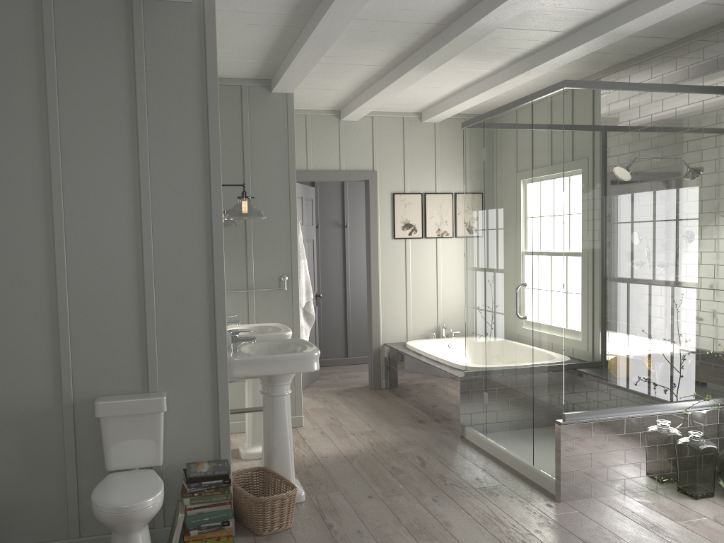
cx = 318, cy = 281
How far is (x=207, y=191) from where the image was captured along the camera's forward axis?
311cm

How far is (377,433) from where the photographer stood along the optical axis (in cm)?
488

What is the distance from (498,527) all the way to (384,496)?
695 millimetres

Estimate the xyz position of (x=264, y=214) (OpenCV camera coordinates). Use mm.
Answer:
(-280, -345, 3236)

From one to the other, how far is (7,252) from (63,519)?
131cm

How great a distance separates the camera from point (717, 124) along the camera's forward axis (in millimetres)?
3693

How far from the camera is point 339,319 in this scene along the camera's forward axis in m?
7.58

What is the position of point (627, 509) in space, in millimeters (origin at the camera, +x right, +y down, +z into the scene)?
(1695, 1251, 3427)

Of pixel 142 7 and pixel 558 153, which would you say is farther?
pixel 558 153

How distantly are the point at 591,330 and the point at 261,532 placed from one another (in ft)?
7.02

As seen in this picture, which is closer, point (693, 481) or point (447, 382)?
point (693, 481)

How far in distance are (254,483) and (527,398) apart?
5.77 ft

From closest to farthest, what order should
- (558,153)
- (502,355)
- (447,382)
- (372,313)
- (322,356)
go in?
(558,153) < (502,355) < (447,382) < (372,313) < (322,356)

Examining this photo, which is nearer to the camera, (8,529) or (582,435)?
(8,529)

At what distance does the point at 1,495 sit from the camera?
2958 millimetres

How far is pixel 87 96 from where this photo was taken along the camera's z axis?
2.95 m

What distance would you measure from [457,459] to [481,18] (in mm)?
2788

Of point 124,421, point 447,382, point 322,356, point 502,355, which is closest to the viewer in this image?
point 124,421

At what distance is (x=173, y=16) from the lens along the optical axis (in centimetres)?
302

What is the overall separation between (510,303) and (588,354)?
633mm

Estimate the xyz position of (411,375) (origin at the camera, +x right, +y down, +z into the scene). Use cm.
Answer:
(84, 85, 564)

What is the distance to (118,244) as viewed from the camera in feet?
9.92

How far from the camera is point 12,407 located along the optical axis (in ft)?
9.68
